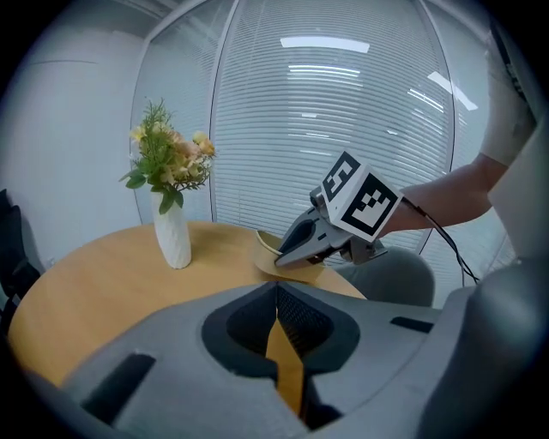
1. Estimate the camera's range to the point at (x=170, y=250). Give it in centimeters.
23.4
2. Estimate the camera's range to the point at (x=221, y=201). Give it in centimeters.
66.2
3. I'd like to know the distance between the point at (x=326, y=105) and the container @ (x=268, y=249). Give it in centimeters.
55.4
